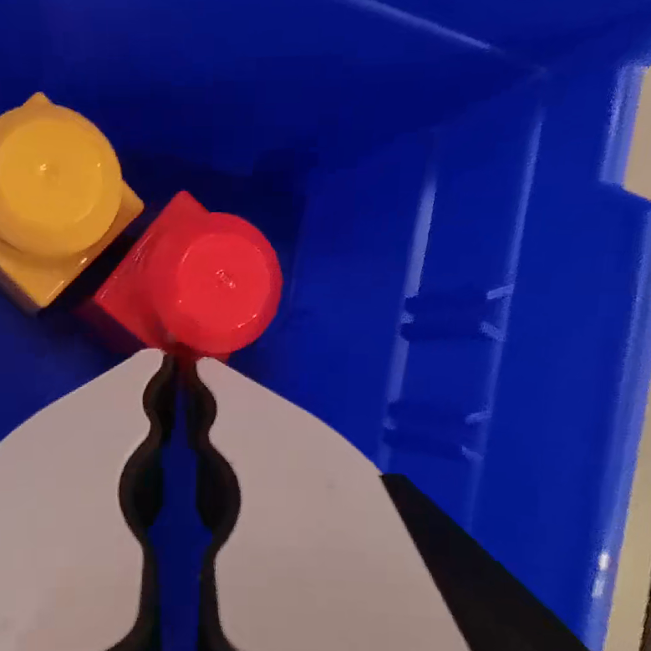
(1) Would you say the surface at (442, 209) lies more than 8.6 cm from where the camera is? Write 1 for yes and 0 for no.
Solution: 1
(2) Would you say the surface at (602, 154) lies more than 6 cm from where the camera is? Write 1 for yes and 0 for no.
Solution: 1
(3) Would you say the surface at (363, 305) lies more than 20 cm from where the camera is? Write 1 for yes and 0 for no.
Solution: 0
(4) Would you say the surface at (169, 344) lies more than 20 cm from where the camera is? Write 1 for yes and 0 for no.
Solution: 0
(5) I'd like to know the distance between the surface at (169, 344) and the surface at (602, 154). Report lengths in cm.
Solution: 8.3
